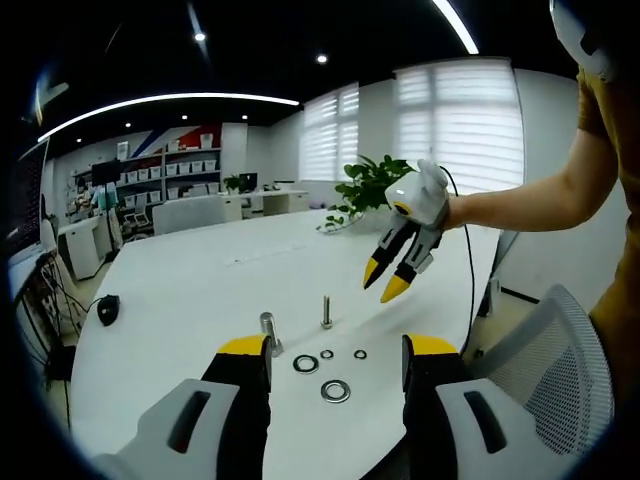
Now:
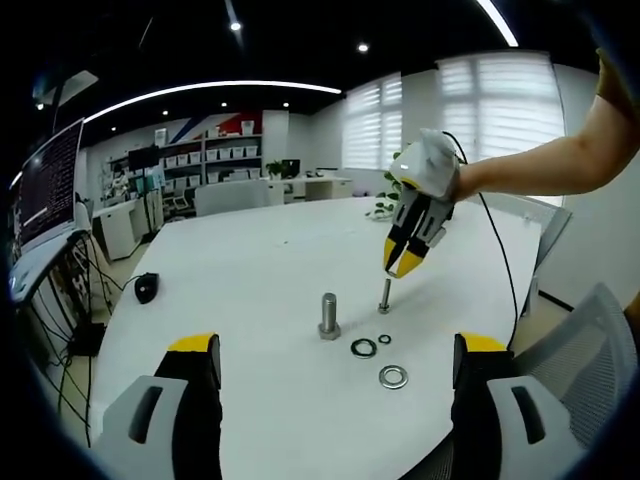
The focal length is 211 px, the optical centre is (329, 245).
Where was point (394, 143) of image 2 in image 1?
[350, 154]
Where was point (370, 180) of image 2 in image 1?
[326, 192]
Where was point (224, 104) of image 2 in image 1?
[184, 117]
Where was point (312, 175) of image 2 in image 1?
[269, 188]
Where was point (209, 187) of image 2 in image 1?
[169, 203]
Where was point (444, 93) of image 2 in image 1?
[401, 102]
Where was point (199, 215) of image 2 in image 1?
[159, 233]
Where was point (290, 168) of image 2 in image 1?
[247, 182]
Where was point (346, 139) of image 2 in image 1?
[303, 151]
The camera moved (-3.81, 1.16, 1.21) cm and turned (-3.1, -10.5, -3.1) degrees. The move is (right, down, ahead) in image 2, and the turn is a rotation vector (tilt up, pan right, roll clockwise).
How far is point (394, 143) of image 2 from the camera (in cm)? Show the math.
Same point in image 1: (350, 154)
Lens distortion: too large to triangulate
Depth by eye ≈ 289.4 cm
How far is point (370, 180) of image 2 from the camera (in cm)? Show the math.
Same point in image 1: (326, 192)
Lens distortion: small
With the camera's turn undone = (326, 192) rotated by (3.1, 10.5, 3.1) degrees = (369, 180)
Shift in x = 369 − 370 = -1 px, too small to triangulate
Depth by eye ≈ 353.9 cm
